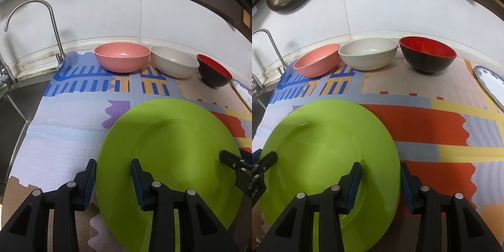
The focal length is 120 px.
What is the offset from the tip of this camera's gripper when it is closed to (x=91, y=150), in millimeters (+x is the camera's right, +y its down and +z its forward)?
(-30, -9, 16)

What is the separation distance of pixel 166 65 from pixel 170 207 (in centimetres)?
24.7

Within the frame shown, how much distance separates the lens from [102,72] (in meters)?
0.254

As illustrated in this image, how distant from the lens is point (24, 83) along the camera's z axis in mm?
279

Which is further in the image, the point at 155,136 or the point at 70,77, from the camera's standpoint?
the point at 70,77

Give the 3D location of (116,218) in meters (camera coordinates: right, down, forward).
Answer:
(-0.007, 0.083, 0.083)

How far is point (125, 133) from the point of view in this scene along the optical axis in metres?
0.140

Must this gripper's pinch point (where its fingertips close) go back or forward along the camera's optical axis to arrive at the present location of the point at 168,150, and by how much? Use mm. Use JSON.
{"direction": "forward", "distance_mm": 20}

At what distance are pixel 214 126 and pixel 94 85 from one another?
23.5cm

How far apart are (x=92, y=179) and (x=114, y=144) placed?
4.6 cm

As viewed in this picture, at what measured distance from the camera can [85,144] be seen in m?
0.148

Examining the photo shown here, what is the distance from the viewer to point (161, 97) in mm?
212

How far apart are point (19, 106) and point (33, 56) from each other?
0.794 ft

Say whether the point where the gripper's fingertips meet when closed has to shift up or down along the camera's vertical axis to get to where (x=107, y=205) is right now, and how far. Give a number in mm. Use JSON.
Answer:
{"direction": "down", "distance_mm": 31}

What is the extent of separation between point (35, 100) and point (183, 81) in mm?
364

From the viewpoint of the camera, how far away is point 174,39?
0.287 m

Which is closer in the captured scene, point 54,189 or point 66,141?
point 54,189

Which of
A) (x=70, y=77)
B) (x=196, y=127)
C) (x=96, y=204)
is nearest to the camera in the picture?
(x=96, y=204)

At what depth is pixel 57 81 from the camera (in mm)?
241

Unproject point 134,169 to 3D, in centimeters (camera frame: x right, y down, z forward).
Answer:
(0.8, 3.9, 10.2)

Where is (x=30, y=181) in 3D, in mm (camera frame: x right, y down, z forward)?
(-129, 75, 111)

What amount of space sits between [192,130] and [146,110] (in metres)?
0.081

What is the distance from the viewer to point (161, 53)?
0.274 meters

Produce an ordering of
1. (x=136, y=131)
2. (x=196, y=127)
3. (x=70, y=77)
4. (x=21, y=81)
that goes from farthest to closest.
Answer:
(x=21, y=81)
(x=70, y=77)
(x=196, y=127)
(x=136, y=131)

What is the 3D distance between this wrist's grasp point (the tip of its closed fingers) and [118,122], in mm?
48

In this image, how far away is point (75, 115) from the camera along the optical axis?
0.584ft

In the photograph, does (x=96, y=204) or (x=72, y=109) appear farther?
(x=72, y=109)
